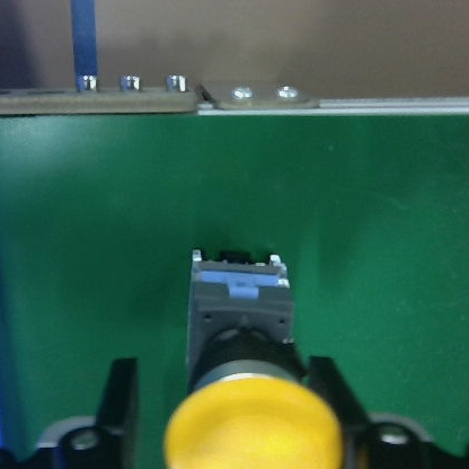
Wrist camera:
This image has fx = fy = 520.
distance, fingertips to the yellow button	1.5in
